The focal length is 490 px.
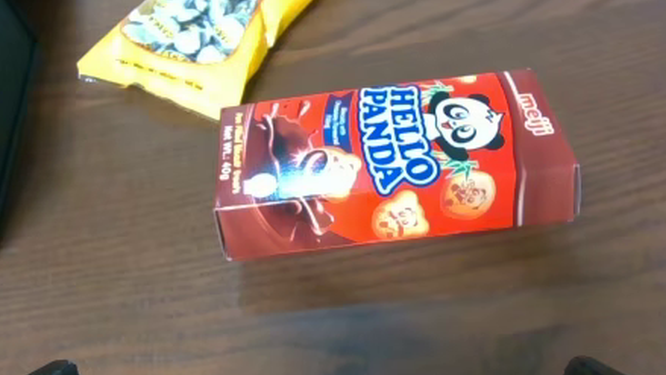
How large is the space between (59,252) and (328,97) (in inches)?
5.92

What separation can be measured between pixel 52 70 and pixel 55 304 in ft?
0.573

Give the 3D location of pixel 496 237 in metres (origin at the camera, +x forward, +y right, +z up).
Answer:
(0.217, 0.071, -0.022)

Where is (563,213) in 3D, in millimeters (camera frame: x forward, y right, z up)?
(196, 90, -10)

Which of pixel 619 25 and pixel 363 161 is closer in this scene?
pixel 363 161

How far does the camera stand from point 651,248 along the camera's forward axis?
20.7cm

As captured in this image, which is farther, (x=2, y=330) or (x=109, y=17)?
(x=109, y=17)

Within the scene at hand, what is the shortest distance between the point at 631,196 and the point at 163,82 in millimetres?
245

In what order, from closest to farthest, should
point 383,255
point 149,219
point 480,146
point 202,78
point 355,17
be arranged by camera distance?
point 480,146 → point 383,255 → point 149,219 → point 202,78 → point 355,17

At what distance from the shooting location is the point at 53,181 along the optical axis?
262 millimetres

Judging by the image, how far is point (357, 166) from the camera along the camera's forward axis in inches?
7.67

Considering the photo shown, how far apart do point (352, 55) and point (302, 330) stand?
17.0 cm

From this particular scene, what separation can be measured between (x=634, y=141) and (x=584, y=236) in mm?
62

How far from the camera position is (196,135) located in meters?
0.271

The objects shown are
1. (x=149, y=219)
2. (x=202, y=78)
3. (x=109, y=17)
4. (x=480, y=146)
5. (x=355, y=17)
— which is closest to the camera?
(x=480, y=146)

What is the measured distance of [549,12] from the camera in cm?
30.3

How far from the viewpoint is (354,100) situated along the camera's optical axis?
0.218 metres

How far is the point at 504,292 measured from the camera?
0.202 meters

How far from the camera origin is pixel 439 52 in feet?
0.957

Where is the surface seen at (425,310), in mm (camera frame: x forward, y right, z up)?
(201, 38, -50)

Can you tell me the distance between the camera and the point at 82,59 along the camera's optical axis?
29.5 cm

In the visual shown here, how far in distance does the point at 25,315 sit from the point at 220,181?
0.115 meters

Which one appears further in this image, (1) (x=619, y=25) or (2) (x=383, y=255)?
(1) (x=619, y=25)
